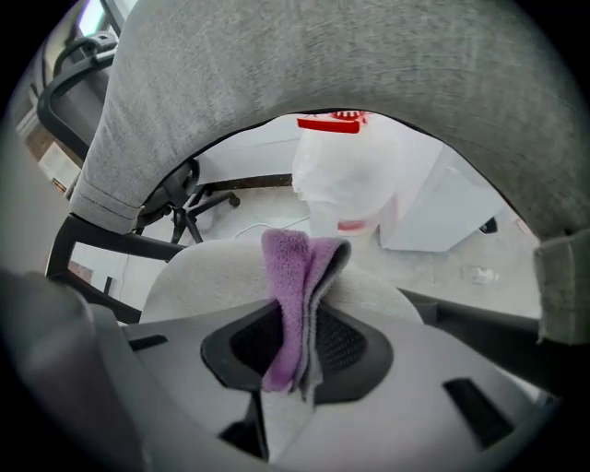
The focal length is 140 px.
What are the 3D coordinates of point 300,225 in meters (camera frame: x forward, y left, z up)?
(0.744, -0.013, 0.040)

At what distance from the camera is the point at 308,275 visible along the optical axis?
94mm

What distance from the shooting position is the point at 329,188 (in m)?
0.287

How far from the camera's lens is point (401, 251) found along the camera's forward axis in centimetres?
51.9

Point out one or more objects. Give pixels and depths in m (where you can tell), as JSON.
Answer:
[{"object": "cloth", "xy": [292, 305], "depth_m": 0.088}, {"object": "backrest", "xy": [305, 64]}, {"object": "seat", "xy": [204, 272]}]

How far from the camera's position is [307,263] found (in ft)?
0.312

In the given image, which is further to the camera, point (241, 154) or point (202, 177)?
point (202, 177)

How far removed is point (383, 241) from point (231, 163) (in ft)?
3.052

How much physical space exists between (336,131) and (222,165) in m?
0.872

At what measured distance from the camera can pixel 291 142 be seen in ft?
1.967

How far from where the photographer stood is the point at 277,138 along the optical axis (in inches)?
23.37

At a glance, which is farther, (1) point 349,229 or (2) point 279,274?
(1) point 349,229

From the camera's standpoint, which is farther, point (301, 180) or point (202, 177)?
point (202, 177)

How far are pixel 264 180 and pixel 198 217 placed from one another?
60.0 centimetres

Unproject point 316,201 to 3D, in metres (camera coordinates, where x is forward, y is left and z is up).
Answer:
(0.324, -0.045, 0.075)

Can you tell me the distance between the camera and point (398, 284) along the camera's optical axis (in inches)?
18.68

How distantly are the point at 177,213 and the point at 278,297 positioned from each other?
38.06 inches

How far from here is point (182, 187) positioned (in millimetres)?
485
